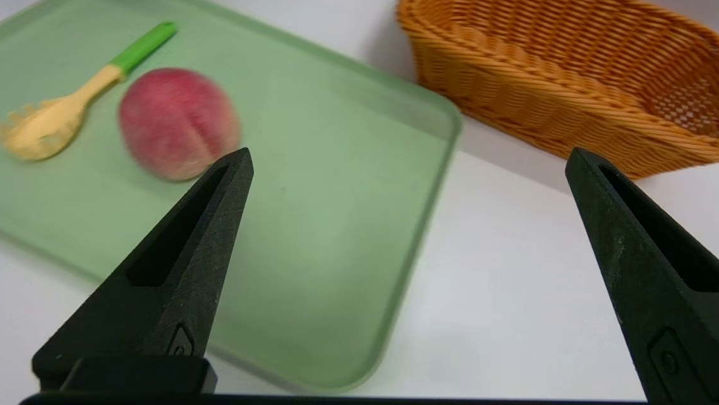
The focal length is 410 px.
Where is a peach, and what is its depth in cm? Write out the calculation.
Pixel: (178, 121)
Edges: (130, 153), (220, 90)
Size in pixels = sqrt((220 - 130)**2 + (153 - 90)**2) = 110 px
Real size ~ 6.8 cm
Depth = focal length * real size / size in pixels = 410 * 6.8 / 110 = 25.3 cm
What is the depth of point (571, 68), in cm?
44.9
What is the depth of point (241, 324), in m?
0.245
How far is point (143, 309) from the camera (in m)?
0.067
